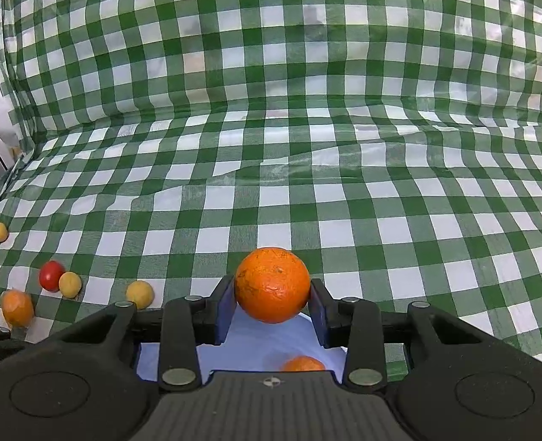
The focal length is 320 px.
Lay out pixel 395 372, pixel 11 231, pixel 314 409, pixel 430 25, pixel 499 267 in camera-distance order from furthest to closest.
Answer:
1. pixel 430 25
2. pixel 11 231
3. pixel 499 267
4. pixel 395 372
5. pixel 314 409

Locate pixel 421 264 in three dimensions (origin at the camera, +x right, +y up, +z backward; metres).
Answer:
(0.147, -0.044, -0.285)

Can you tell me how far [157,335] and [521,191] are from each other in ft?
1.500

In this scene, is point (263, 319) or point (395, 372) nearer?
point (263, 319)

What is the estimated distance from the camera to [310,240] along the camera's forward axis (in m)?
0.312

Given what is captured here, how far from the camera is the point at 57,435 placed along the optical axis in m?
0.034

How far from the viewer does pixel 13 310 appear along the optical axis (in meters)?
0.234

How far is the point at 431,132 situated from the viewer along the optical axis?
38.5 centimetres

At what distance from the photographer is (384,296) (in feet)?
0.881

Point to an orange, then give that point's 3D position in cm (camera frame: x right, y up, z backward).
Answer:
(272, 285), at (0.1, -2.7, -13.3)

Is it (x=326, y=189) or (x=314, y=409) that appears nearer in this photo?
(x=314, y=409)

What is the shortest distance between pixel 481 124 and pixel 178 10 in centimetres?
51.3

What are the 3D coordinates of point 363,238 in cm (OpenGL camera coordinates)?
(9.2, -1.8, -30.8)

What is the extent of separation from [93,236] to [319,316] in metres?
0.320

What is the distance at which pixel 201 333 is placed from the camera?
93mm

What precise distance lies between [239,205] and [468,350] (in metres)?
0.304

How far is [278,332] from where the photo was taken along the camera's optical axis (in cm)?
24.2

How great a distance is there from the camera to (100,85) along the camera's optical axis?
441mm
